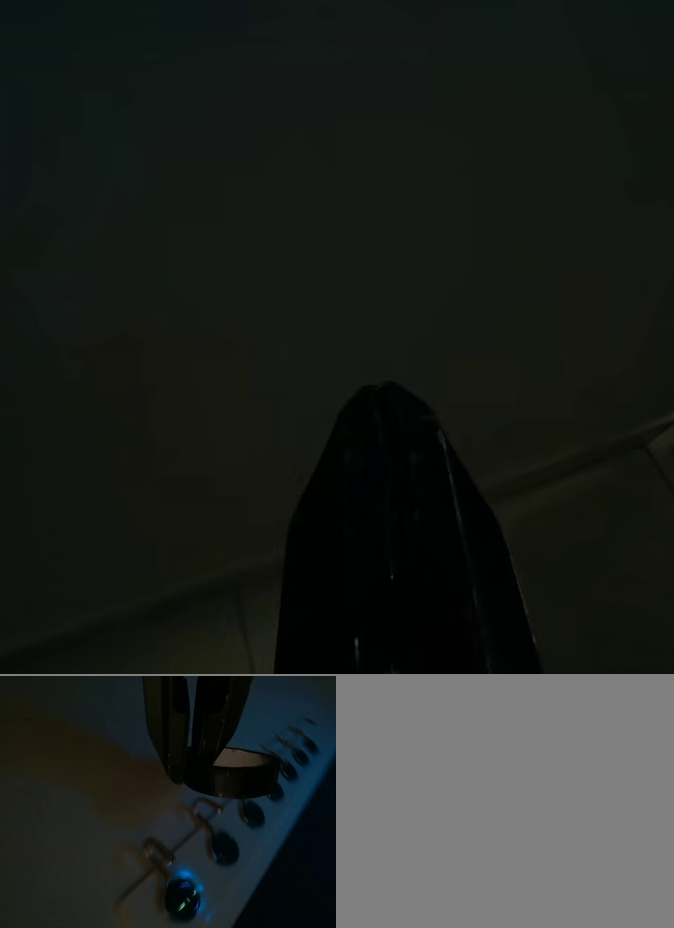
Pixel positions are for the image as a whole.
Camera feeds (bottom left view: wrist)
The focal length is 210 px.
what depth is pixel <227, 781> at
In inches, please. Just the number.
3.2
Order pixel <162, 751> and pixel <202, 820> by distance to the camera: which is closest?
pixel <162, 751>
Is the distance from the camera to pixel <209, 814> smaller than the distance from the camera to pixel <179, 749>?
no
